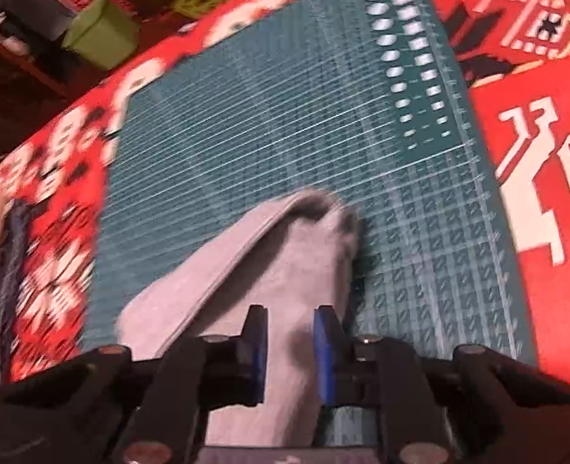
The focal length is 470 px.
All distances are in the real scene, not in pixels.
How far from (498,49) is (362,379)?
21.4 centimetres

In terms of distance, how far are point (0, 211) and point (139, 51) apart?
1.502 meters

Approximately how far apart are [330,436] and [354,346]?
0.118 m

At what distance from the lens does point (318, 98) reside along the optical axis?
0.289m

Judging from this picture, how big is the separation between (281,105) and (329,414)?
0.650 feet

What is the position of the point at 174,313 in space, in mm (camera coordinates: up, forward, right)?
(-33, 185, -44)

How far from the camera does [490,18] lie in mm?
236

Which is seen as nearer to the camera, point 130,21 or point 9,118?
point 130,21

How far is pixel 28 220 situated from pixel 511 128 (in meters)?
0.473

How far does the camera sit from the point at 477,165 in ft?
0.686

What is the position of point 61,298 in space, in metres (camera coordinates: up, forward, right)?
(-0.060, 0.374, -0.194)

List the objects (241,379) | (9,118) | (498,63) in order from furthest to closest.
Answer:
(9,118)
(498,63)
(241,379)

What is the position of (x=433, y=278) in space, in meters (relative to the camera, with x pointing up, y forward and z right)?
(-0.021, 0.203, 0.066)

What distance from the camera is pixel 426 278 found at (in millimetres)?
205

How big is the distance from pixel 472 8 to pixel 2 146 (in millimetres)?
2768

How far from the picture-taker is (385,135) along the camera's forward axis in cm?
24.8

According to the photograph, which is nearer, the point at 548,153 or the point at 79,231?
the point at 548,153

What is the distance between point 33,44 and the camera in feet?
6.405

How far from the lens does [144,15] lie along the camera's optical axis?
180.8cm

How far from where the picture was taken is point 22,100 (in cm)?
236.0

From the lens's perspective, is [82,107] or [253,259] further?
[82,107]

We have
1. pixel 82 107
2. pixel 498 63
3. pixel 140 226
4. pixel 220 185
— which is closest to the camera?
pixel 498 63

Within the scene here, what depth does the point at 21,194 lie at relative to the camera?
52.6 centimetres
